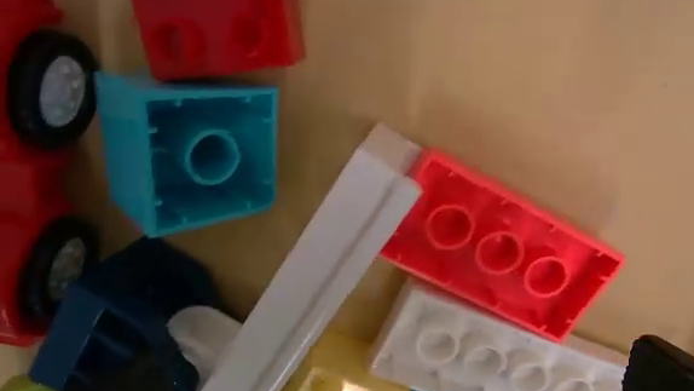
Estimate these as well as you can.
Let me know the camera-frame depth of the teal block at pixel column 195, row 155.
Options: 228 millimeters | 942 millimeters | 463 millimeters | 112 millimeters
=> 112 millimeters
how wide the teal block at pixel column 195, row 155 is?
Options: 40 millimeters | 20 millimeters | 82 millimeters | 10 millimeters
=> 40 millimeters
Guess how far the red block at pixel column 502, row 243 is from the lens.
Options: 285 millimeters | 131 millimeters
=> 131 millimeters
